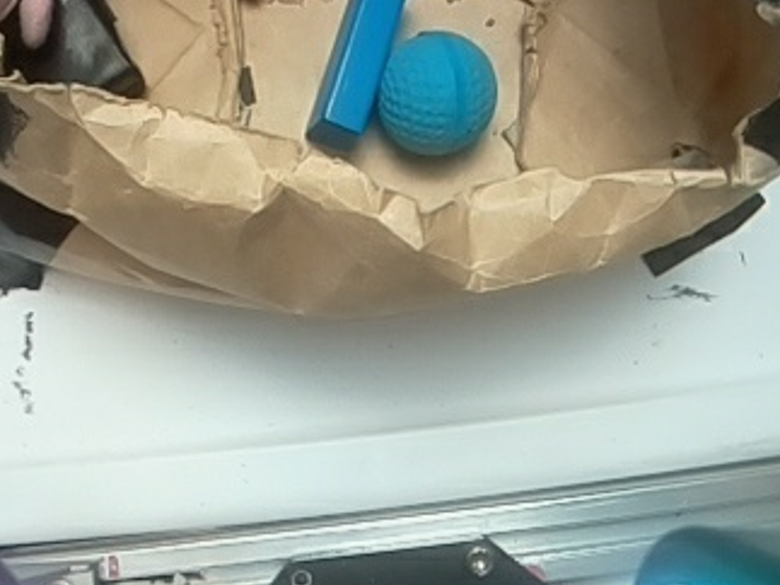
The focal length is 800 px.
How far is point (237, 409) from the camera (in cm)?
28.1
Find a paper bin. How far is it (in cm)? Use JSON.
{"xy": [300, 201], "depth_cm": 16.8}
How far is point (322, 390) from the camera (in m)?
0.280
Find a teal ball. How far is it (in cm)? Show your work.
Pixel: (435, 93)
Endpoints: (438, 30), (438, 158)
Apparent size = 158 - 30 = 128 px
Physical size: about 4.1 cm
Distance from the camera = focal length * physical size / apparent size = 800 * 4.1 / 128 = 25.6 cm
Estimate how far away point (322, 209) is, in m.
0.167
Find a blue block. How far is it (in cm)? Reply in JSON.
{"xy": [363, 47], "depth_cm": 26.2}
